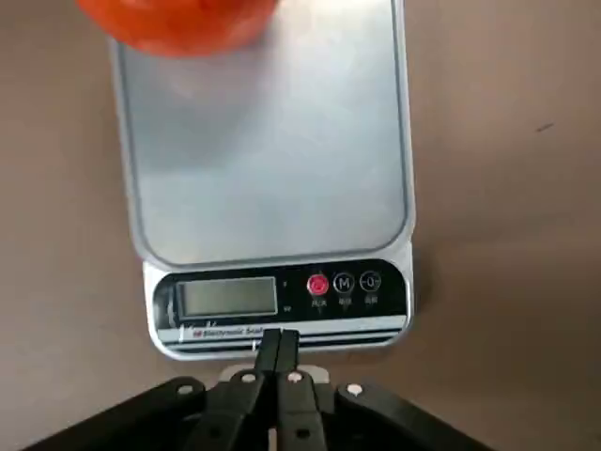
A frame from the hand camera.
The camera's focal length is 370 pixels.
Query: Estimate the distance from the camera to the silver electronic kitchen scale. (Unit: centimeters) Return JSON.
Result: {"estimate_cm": 18.0}
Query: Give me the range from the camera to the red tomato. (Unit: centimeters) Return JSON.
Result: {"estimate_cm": 12.5}
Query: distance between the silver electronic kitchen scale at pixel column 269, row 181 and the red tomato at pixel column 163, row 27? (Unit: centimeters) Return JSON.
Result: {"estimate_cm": 7.8}
